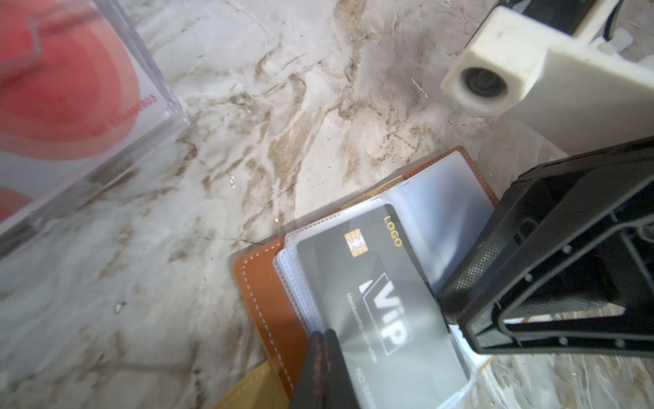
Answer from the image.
the open tan leather card holder at (x=261, y=283) up/down from approach axis (gripper frame)	0.02 m up
the open tan leather card holder at (x=261, y=283) left/right of gripper	left
